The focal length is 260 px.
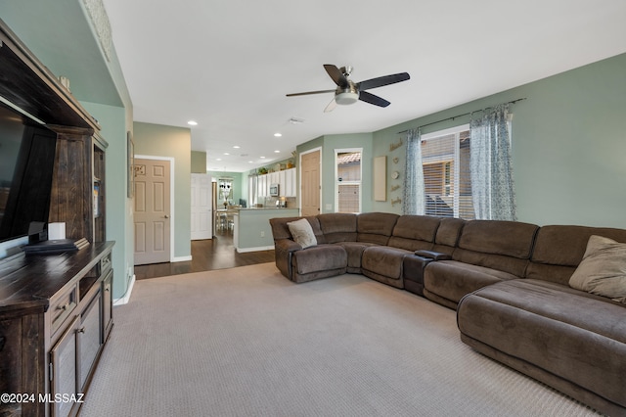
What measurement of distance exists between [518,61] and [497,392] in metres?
3.12

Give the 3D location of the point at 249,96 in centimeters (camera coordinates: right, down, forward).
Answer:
(-87, -155, 355)

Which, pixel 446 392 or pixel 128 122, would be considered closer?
pixel 446 392

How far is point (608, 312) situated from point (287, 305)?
2.71 m

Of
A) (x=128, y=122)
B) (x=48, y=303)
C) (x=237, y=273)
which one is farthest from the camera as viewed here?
(x=237, y=273)

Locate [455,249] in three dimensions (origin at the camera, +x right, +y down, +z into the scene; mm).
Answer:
(1923, 549, 3473)

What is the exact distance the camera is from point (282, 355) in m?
2.07

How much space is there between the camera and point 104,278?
206 cm

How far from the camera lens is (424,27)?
2.16m

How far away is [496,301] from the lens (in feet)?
6.80

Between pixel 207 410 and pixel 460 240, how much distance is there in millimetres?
3306

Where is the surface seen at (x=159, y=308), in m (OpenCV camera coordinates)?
(-1.75, 1.15, 2.94)

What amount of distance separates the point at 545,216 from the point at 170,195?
6000mm

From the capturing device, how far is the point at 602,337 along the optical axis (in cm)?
154

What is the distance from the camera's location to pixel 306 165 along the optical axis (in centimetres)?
655

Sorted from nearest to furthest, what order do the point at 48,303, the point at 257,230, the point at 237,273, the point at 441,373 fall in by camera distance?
the point at 48,303 → the point at 441,373 → the point at 237,273 → the point at 257,230

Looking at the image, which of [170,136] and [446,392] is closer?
[446,392]

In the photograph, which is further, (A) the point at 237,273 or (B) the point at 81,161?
(A) the point at 237,273

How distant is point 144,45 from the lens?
7.80 feet

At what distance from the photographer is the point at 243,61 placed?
104 inches

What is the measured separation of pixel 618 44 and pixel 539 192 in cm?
157

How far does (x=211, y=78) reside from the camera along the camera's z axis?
3035 mm

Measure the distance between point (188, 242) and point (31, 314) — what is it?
4471mm
